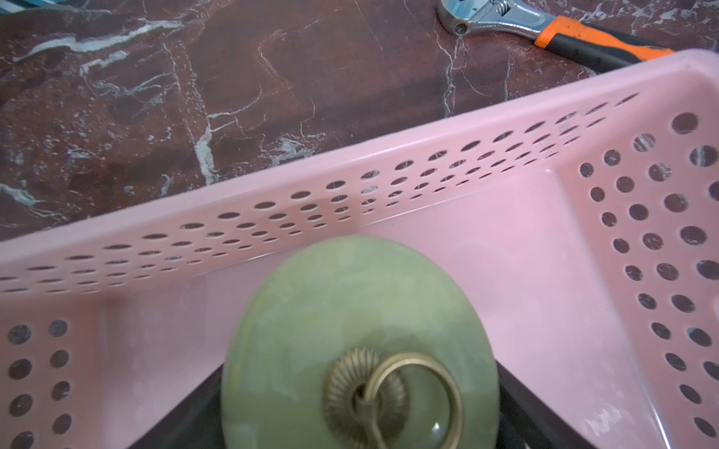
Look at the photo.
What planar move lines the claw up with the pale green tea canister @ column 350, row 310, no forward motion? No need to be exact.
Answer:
Slide 0cm left and 4cm up.
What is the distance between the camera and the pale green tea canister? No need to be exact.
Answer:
About 7cm from the camera.
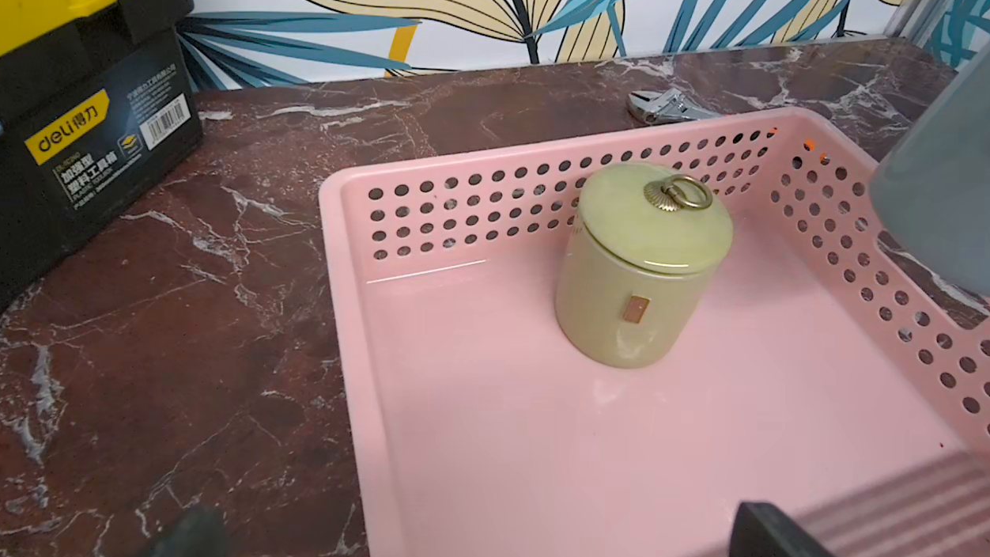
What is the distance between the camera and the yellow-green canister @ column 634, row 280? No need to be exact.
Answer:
About 26cm from the camera.
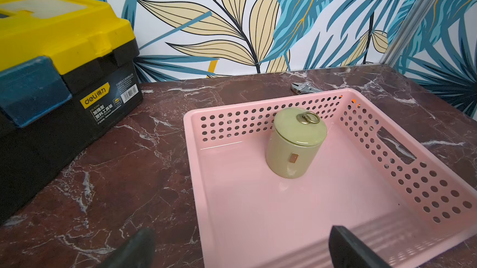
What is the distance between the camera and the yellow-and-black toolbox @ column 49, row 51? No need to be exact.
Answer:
About 23cm from the camera.
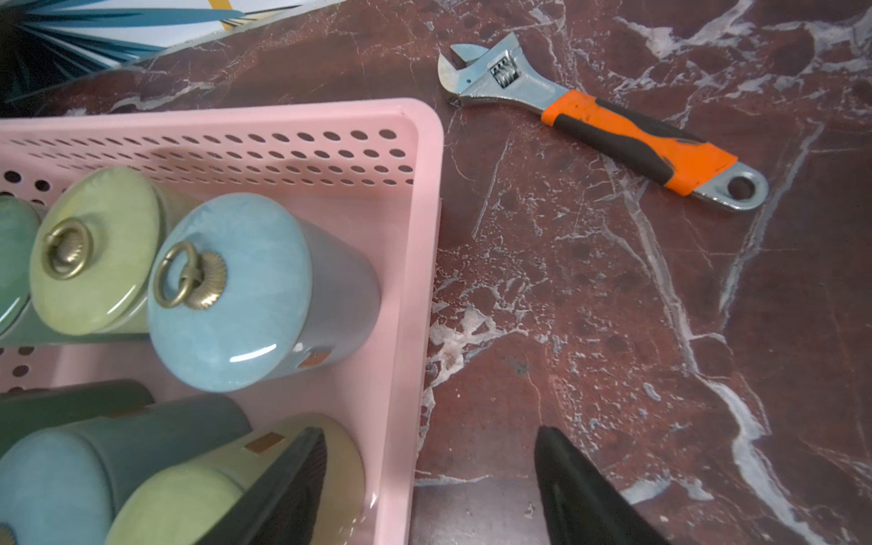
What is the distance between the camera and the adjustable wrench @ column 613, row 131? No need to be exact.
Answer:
About 18cm from the camera.
